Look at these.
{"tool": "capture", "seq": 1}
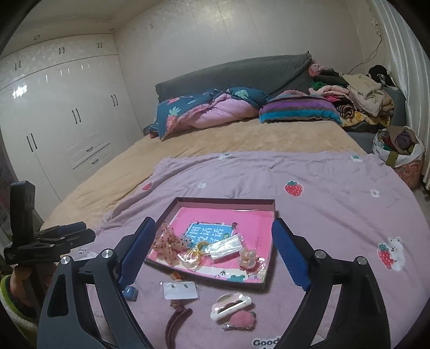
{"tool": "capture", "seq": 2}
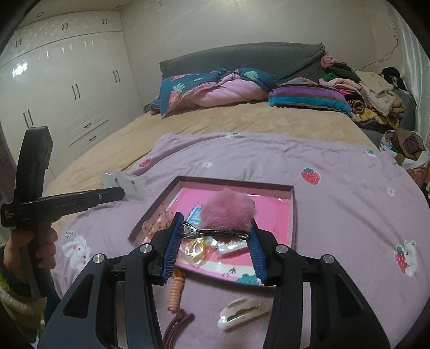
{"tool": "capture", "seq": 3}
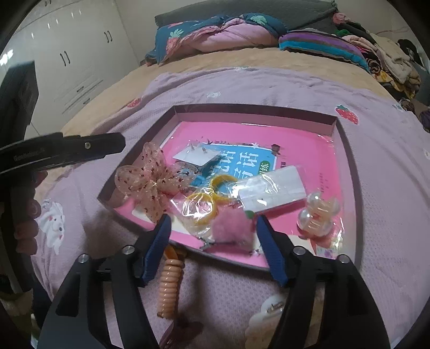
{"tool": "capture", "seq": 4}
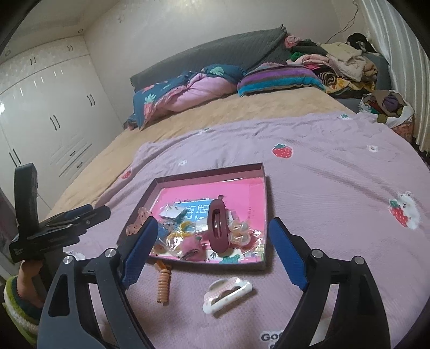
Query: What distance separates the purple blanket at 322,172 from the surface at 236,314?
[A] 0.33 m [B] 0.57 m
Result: A
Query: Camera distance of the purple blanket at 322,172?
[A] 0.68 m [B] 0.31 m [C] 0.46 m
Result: B
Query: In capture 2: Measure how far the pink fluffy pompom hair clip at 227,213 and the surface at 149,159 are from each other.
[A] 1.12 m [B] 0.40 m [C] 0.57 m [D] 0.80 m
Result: C
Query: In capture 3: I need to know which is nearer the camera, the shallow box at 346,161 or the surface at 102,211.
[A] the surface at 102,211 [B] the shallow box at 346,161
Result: B
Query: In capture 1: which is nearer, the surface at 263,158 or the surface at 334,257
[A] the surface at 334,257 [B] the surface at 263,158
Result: A
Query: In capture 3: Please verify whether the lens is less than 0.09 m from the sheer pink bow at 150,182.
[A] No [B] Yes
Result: A
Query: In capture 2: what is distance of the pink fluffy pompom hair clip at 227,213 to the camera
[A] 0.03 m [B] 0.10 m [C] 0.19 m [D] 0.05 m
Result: B
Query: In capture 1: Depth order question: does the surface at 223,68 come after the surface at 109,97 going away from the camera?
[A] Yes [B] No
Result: B
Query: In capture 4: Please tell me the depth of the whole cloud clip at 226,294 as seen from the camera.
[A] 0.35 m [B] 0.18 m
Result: B
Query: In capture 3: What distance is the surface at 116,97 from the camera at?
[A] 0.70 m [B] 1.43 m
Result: A
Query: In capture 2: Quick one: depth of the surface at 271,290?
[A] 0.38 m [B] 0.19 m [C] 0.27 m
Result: B
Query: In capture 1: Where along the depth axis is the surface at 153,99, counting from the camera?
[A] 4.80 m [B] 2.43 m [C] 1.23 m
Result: B
